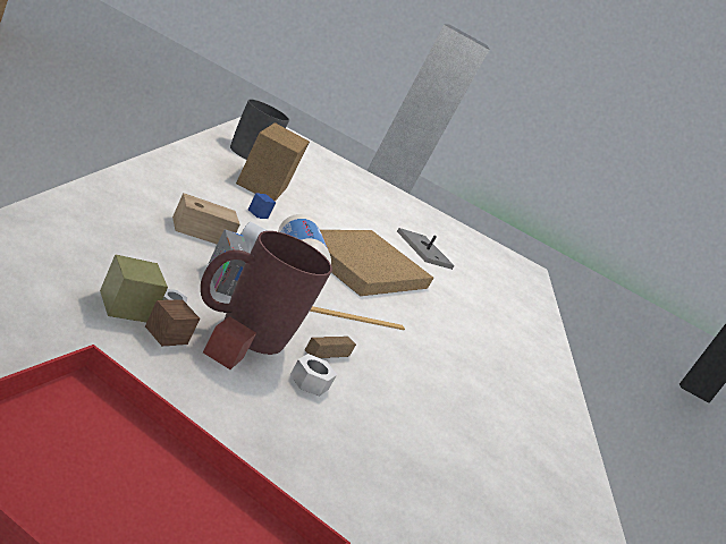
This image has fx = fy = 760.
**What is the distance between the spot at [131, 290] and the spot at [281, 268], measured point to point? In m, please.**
0.144

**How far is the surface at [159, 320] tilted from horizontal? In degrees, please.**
90

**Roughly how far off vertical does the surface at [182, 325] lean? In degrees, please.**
1

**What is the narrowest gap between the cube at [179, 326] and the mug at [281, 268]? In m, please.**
0.023

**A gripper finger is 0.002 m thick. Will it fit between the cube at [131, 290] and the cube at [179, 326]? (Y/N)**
Y

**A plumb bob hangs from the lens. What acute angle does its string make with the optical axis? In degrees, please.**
71

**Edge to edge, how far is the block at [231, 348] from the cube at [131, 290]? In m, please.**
0.057

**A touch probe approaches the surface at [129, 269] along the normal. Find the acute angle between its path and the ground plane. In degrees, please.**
90

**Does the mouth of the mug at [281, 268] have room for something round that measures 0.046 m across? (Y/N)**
Y

